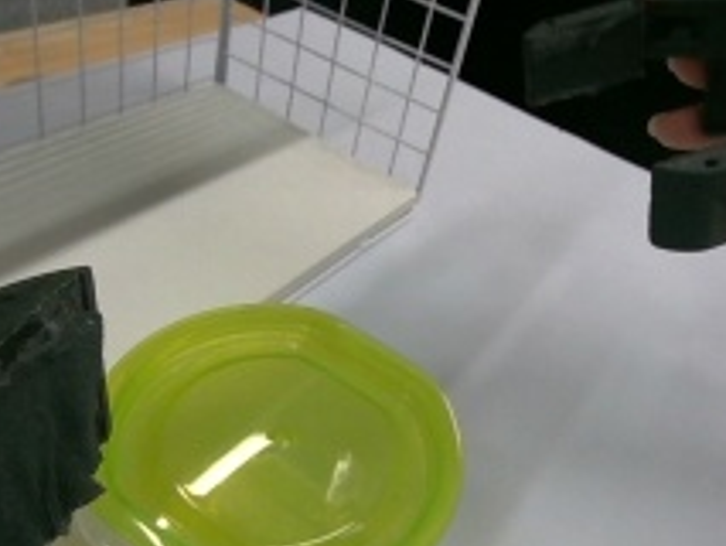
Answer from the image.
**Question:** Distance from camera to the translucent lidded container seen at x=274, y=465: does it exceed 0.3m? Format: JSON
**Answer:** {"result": false}

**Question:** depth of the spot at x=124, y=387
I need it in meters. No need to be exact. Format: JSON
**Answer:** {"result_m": 0.21}

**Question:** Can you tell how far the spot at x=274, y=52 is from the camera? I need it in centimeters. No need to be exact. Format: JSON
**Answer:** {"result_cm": 54}

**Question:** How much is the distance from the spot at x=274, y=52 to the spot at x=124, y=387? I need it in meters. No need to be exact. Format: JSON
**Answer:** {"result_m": 0.38}

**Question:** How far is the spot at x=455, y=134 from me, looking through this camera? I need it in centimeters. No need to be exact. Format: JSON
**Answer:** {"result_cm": 52}

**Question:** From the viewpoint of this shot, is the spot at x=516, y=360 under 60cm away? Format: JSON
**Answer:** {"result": true}

